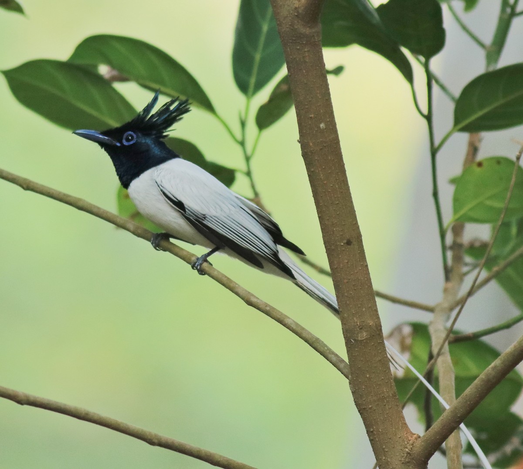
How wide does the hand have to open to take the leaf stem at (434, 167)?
0.003 metres
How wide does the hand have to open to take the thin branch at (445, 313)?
0.009 metres
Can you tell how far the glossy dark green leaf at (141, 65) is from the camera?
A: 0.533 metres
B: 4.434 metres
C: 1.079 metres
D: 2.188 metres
A
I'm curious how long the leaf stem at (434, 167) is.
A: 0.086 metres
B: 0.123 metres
B
